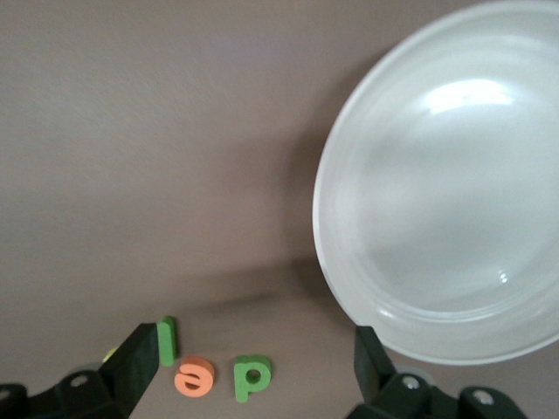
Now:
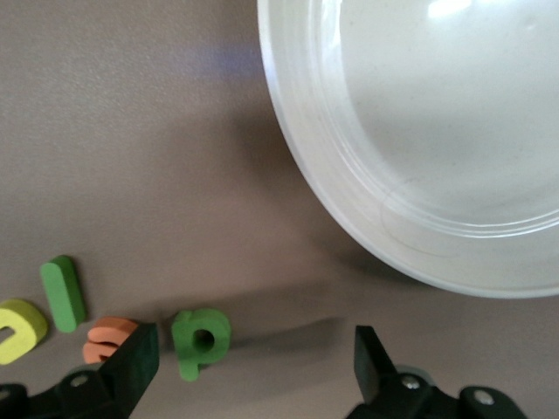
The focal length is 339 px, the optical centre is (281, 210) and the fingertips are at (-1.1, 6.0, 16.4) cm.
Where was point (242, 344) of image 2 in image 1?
[278, 379]
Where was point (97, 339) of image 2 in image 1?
[185, 371]
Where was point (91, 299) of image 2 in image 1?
[181, 344]
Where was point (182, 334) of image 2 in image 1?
[240, 372]
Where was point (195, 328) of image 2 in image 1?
[248, 368]
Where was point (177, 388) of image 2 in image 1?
[231, 407]
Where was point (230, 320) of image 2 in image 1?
[271, 363]
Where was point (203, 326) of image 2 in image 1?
[254, 367]
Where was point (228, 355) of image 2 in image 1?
[269, 386]
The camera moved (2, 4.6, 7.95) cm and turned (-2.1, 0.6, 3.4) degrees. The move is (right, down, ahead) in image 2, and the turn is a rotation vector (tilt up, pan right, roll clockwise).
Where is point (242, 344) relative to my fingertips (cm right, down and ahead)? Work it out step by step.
Match in image 1: (278, 379)
Lens distortion: small
Corrected for the turn = (278, 379) rotated by (2.1, -0.6, -3.4) degrees = (284, 364)
Shift in x = 284 − 242 = 42 px
Pixels from centre = 284 − 281 = 3 px
Depth = (focal length × move right − pixels from centre × move ahead) ÷ shift = (339 × 2 − 3 × 7.95) ÷ 42 = (678 − 23.85) ÷ 42 = 654.15 ÷ 42 = 15.6 cm
Right of the camera = (x − centre x) × depth ÷ focal length = (242 − 281) × 15.6 ÷ 339 = -1.8 cm
Down from the camera = (y − centre y) × depth ÷ focal length = (344 − 210) × 15.6 ÷ 339 = 6.2 cm
From the fingertips = (right, down, depth) − fingertips = (-1.8, 6.2, 15.6) − (-1.1, 6.0, 16.4) = (-0.7, 0.2, -0.8) cm
Would the fingertips close on that exact spot? yes
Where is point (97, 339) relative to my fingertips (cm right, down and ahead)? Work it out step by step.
Match in image 1: (185, 371)
Lens distortion: small
Corrected for the turn = (185, 371) rotated by (2.1, -0.6, -3.4) degrees = (192, 362)
Shift in x = 192 − 97 = 95 px
Pixels from centre = 192 − 281 = -89 px
Depth = (focal length × move right − pixels from centre × move ahead) ÷ shift = (339 × 2 − (-89) × 7.95) ÷ 95 = (678 − (-707.55)) ÷ 95 = 1385.55 ÷ 95 = 14.6 cm
Right of the camera = (x − centre x) × depth ÷ focal length = (97 − 281) × 14.6 ÷ 339 = -7.9 cm
Down from the camera = (y − centre y) × depth ÷ focal length = (339 − 210) × 14.6 ÷ 339 = 5.6 cm
From the fingertips = (right, down, depth) − fingertips = (-7.9, 5.6, 14.6) − (-1.1, 6.0, 16.4) = (-6.8, -0.4, -1.8) cm
Would the fingertips close on that exact spot? no
